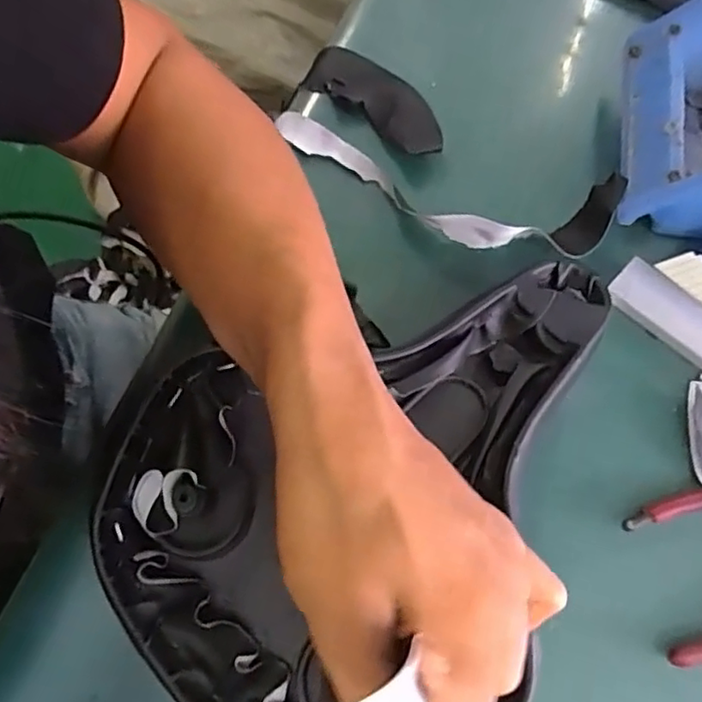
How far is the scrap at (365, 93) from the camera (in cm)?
36.7
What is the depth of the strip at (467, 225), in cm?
33.9
